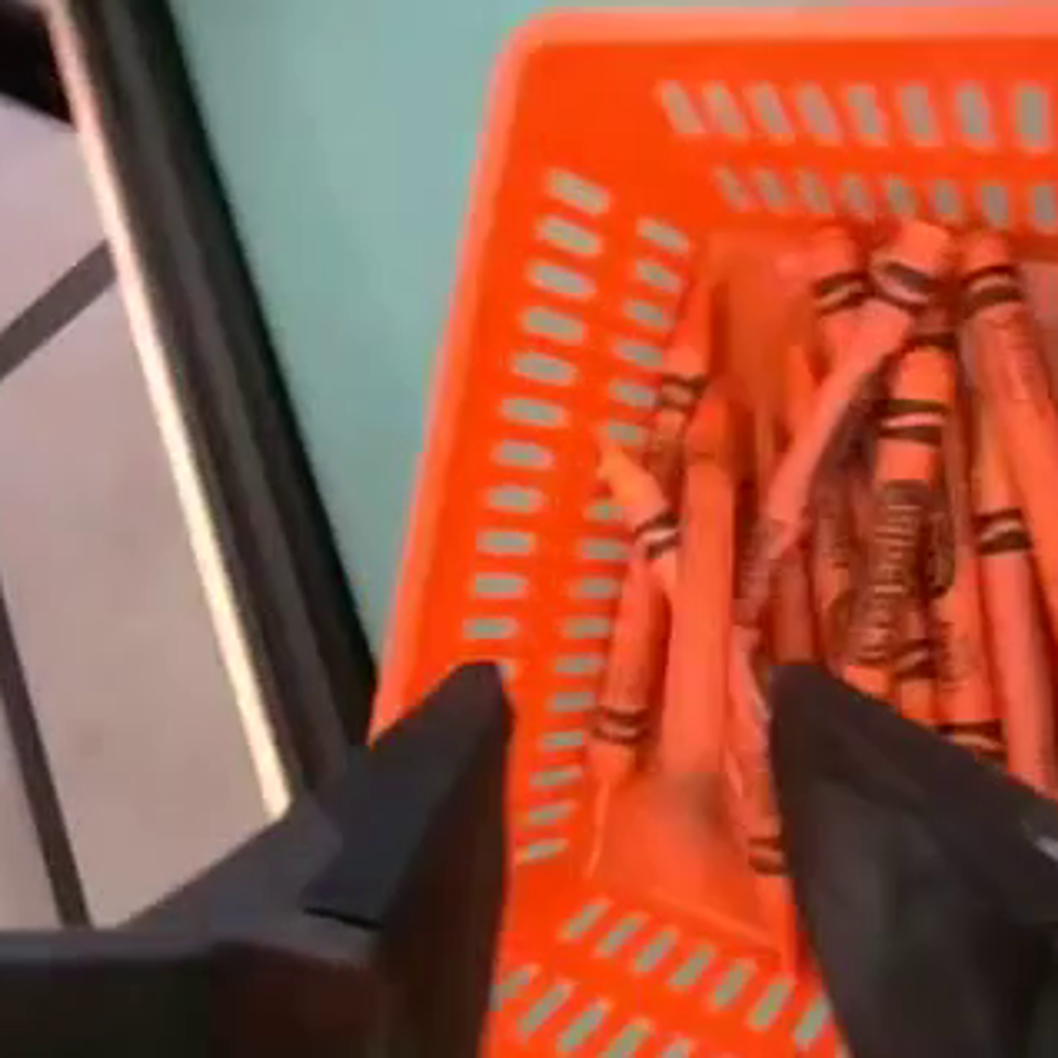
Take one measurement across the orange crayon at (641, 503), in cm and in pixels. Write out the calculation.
True span ≈ 2.9 cm
Edges: (619, 452), (677, 586)
Apparent span = √((677 - 619)² + (586 - 452)²) = 146 px
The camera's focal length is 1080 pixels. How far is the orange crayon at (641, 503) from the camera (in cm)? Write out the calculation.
Distance from the camera = focal length · true span / apparent span = 1080 · 2.9 / 146 = 21.5 cm
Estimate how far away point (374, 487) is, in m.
0.29
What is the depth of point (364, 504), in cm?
29.6
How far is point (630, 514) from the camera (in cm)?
21.8
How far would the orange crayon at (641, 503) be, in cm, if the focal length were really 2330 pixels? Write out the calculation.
Distance from the camera = focal length · true span / apparent span = 2330 · 2.9 / 146 = 46.3 cm
